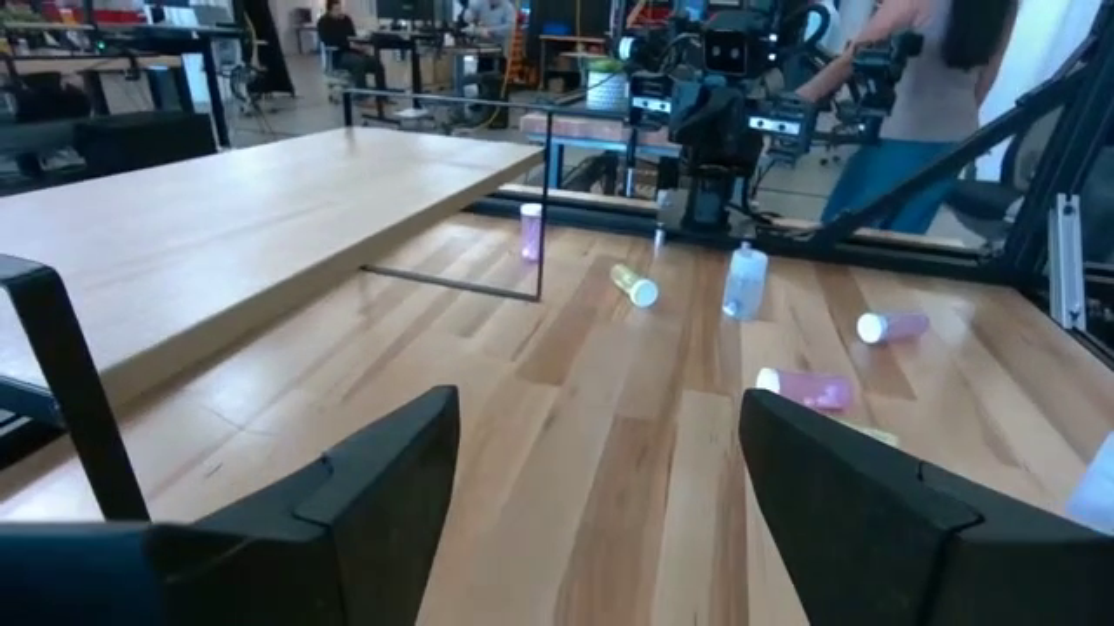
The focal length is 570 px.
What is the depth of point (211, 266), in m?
0.219
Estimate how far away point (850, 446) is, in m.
0.080
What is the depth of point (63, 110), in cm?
309.3
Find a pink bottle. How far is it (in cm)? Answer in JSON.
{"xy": [813, 390], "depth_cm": 40.7}
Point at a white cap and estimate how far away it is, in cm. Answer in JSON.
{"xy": [872, 324], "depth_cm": 49.8}
